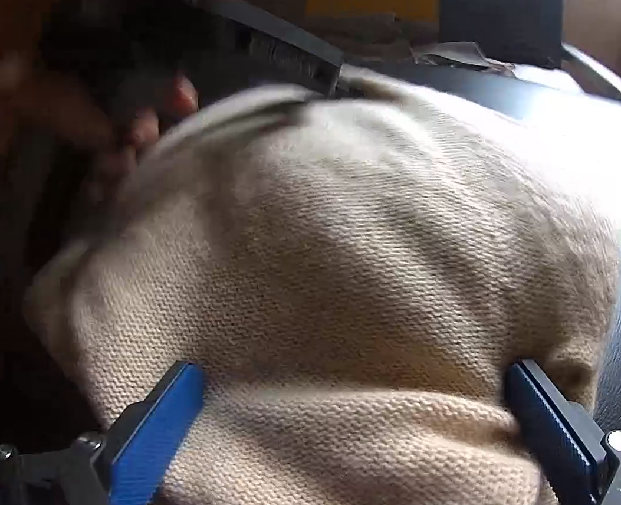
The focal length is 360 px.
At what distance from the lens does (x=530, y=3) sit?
0.65 meters

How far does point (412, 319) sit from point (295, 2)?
3.606ft

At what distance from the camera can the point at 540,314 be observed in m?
0.09

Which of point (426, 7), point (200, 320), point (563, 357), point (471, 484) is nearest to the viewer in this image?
point (471, 484)

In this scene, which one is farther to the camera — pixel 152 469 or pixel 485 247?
pixel 485 247

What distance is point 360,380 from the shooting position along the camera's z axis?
0.304 feet

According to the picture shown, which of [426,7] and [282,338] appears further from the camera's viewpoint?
[426,7]

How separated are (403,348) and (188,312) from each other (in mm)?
70

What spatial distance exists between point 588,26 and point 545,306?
52.27 inches

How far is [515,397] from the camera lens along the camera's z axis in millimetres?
85

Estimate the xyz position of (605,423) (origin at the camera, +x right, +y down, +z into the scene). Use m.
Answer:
(0.113, 0.069, 0.093)

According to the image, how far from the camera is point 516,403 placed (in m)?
0.08

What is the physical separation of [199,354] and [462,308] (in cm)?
8.1

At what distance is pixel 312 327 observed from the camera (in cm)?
10.2

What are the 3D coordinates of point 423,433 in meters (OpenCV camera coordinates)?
(0.026, 0.043, 0.074)

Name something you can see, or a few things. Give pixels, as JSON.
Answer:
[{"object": "sweater", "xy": [352, 255]}]

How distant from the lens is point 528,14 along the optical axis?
666mm

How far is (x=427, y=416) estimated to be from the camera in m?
0.08
